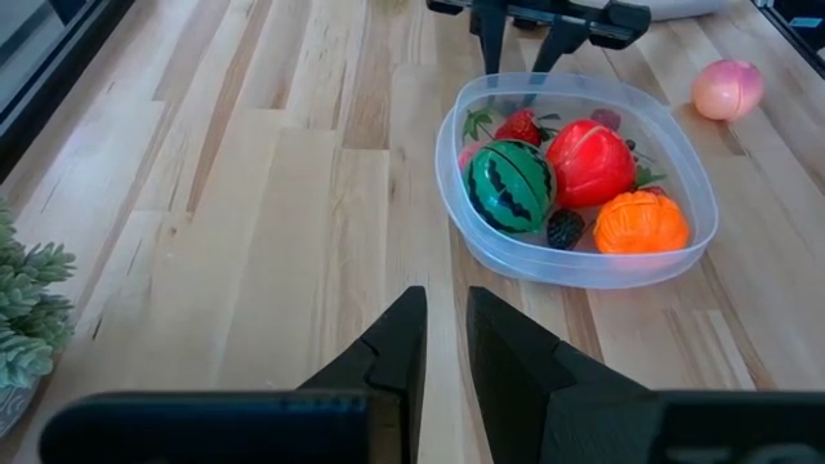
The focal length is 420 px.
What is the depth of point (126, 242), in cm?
27.3
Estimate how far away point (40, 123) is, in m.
0.324
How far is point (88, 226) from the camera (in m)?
0.278
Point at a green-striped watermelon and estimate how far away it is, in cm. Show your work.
Pixel: (511, 187)
Opposite edges: (507, 139), (507, 233)
Span in pixels = 233 - 139 = 94 px
Physical span ≈ 5.7 cm
Depth = focal length × physical span / span in pixels = 420 × 5.7 / 94 = 25.5 cm
